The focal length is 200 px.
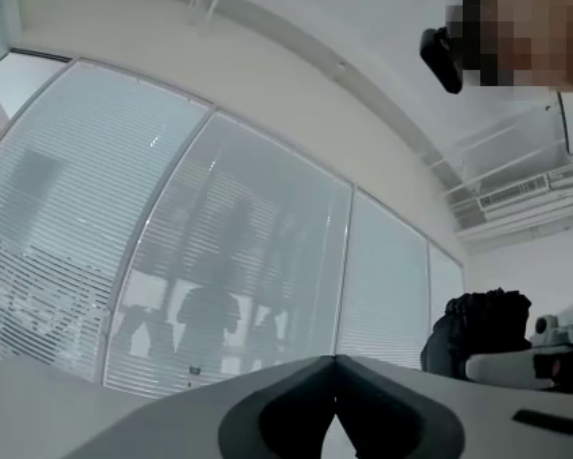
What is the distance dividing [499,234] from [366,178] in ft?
7.80

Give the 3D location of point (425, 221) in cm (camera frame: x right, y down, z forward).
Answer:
(155.6, -14.3, 196.6)

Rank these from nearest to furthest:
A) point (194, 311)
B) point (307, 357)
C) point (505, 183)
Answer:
point (194, 311), point (307, 357), point (505, 183)

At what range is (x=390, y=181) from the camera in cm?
185.0

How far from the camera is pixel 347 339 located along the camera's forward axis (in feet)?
3.50

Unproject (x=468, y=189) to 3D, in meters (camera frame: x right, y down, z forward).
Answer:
(2.601, -0.721, 2.247)

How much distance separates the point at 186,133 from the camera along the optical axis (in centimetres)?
111.6

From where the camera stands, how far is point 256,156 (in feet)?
4.14

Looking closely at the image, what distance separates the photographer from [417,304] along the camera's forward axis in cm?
146.3

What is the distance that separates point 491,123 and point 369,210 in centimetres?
192.0

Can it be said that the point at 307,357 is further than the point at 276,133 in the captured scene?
No

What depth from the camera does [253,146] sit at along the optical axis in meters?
1.28

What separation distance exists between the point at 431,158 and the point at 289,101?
205.8cm

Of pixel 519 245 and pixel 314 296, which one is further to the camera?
pixel 519 245

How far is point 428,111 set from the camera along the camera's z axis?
178.4 centimetres

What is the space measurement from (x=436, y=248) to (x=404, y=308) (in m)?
1.06

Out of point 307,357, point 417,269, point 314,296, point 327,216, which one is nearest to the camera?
point 307,357

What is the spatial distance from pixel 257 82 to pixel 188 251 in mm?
1352

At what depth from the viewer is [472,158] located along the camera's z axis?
189.4 centimetres

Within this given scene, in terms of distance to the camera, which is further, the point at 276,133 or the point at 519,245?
the point at 519,245

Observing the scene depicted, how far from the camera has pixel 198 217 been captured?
1.00 meters

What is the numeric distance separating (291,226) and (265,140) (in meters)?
0.61

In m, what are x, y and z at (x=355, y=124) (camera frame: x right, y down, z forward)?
(0.640, -1.074, 1.884)
